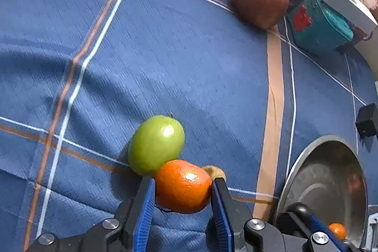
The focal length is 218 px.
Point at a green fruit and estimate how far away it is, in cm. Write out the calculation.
Location: (156, 145)
Edge pixels: (128, 162), (181, 125)
Span in pixels = √((181 − 128)² + (162 − 125)²) = 65 px
Real span ≈ 5.0 cm
Distance from the camera = focal length × real span ÷ span in pixels = 218 × 5.0 ÷ 65 = 16.8 cm
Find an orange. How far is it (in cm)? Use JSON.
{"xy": [183, 186], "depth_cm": 11.8}
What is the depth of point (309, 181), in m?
0.24
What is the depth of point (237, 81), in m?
0.23
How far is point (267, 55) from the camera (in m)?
0.26
